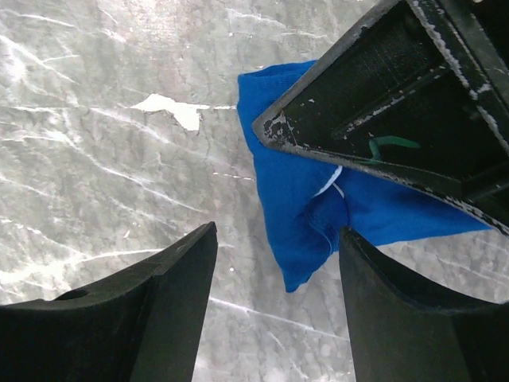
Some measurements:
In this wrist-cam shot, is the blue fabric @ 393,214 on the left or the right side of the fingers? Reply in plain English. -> To line up with the blue fabric @ 393,214, the gripper must shift right.
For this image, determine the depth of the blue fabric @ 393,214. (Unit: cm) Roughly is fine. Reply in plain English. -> The blue fabric @ 393,214 has a depth from the camera of 17 centimetres.
